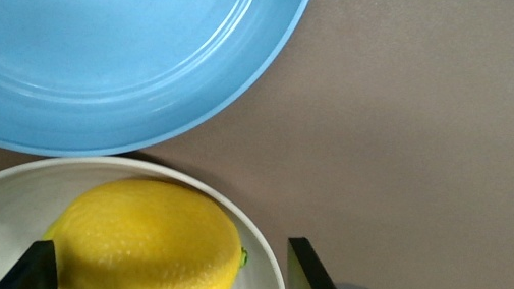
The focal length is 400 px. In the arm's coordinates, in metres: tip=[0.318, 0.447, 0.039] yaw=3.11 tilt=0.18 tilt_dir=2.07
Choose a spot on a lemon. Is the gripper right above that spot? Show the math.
Lemon: at (150, 251)
Going straight down, the gripper lands at: (173, 244)
Gap right in the image ≈ -0.009 m
Gap up in the image ≈ 0.007 m
Image right, in the arm's axes = (cos(yaw), sin(yaw)) = (cos(3.11), sin(3.11)) = (-1.000, 0.032)
Image up, in the arm's axes = (-sin(yaw), cos(yaw)) = (-0.032, -1.000)
Move = gap right * image right + gap up * image up = -0.009 * (-1.000, 0.032) + 0.007 * (-0.032, -1.000) = (0.009, -0.007) m
Target = tip + move = (0.318, 0.447) + (0.009, -0.007) = (0.327, 0.440) m
Distance to move = sqrt(0.009^2 + (-0.007)^2) = 0.011 m
Lined up (within 0.02 m)? 0.011 < 0.02, so yes
